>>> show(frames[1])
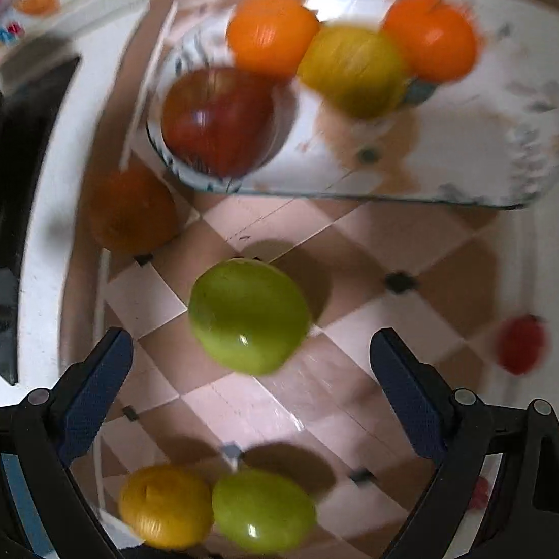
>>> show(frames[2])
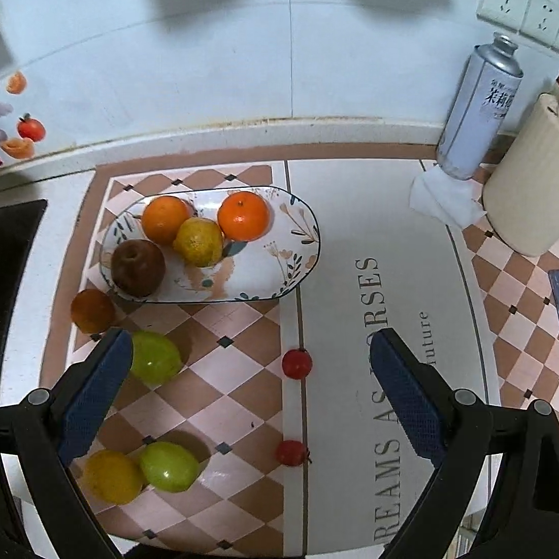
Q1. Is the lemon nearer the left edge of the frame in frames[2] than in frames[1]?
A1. yes

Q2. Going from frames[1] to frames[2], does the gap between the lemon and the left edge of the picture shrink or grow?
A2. shrink

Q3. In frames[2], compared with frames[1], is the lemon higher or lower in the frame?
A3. lower

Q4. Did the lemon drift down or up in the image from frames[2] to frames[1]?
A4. up

